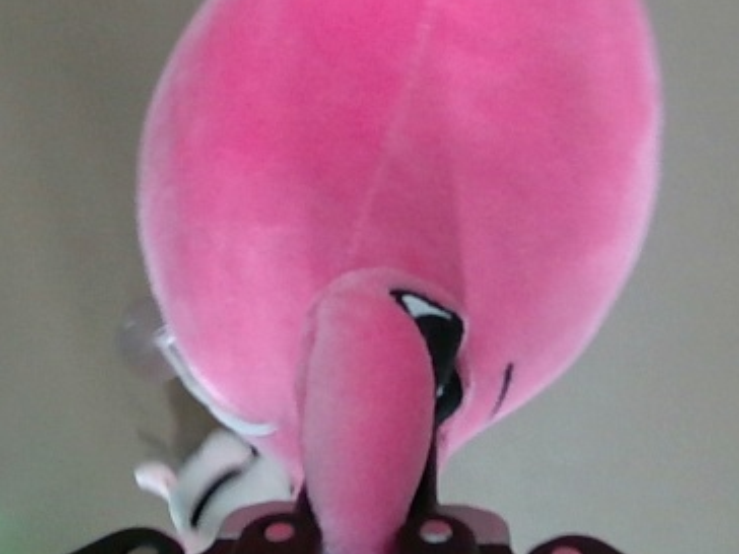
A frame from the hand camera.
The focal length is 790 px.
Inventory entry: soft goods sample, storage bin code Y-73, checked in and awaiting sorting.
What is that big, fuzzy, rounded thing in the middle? a pink plush toy
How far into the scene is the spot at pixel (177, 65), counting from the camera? 7.7 inches
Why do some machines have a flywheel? A flywheel stores rotational energy and helps keep the machine's speed steady.
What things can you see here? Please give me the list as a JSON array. ["pink plush toy", "white tag-like item with a black stripe", "dark gripper fingers", "plain greyish background"]
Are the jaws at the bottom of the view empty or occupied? Occupied
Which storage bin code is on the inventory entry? Y-73
